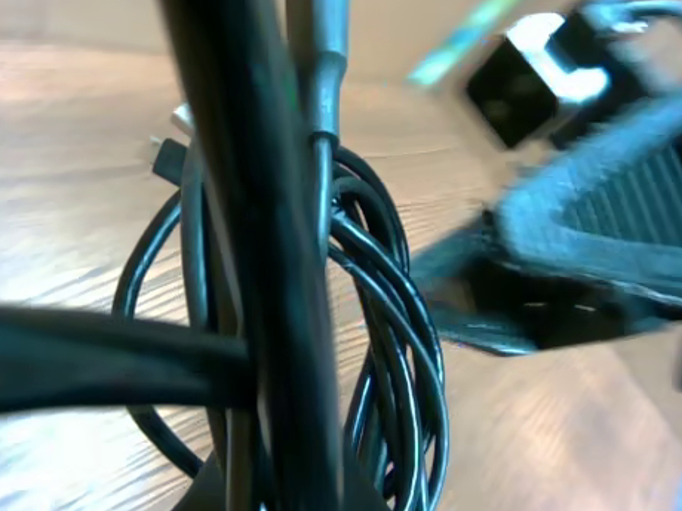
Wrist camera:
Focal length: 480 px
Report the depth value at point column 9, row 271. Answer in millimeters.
318
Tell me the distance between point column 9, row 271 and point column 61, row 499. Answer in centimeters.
15.9
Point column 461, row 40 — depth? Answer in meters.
0.919
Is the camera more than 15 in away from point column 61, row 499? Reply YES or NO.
NO
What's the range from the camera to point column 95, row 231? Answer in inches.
14.8
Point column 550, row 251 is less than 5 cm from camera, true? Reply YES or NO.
NO
